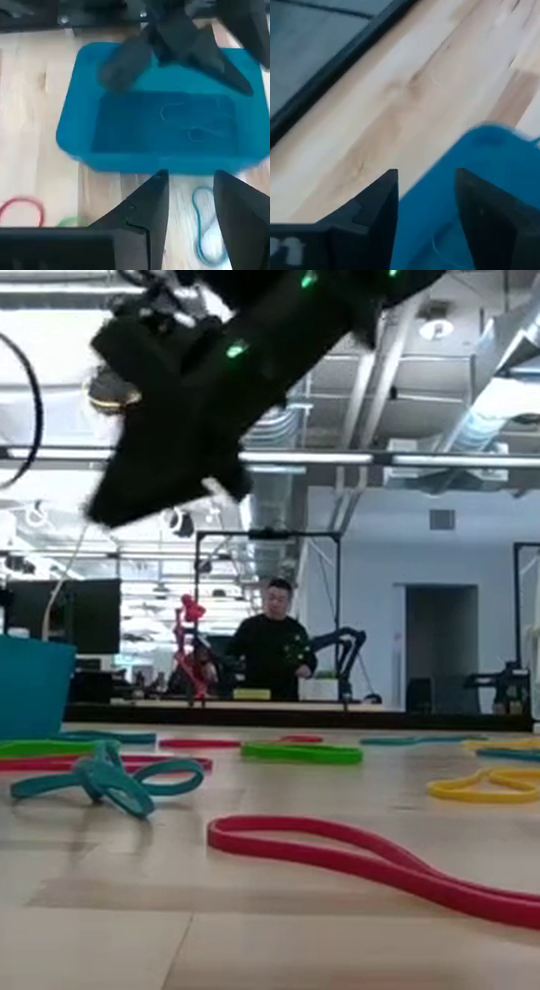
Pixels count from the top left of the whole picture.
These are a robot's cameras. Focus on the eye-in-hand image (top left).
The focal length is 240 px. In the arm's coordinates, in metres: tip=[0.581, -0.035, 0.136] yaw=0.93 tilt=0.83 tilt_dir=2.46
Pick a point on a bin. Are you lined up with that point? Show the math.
Bin: at (165, 131)
Where the gripper would land, going straight down: (173, 222)
Error right in the image ≈ -0.009 m
Error up in the image ≈ 0.099 m
Image right, in the arm's axes = (cos(yaw), sin(yaw)) = (cos(0.93), sin(0.93)) = (0.598, 0.802)
Image up, in the arm's axes = (-sin(yaw), cos(yaw)) = (-0.802, 0.598)
Move = error right · image right + error up · image up = -0.009 · (0.598, 0.802) + 0.099 · (-0.802, 0.598) = (-0.085, 0.052) m
New position = tip + move = (0.581, -0.035) + (-0.085, 0.052) = (0.496, 0.017) m
Length of the move = √((-0.085)² + 0.052²) = 0.100 m
Lined up (within 0.02 m)? 0.100 ≥ 0.02, so no
